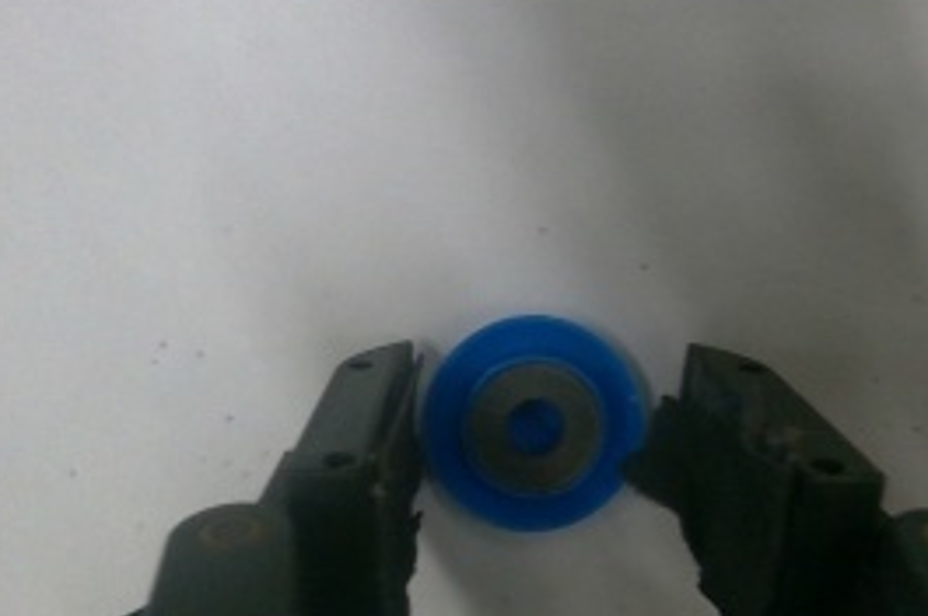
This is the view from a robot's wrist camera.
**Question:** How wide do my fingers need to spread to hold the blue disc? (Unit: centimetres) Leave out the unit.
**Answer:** 2.7

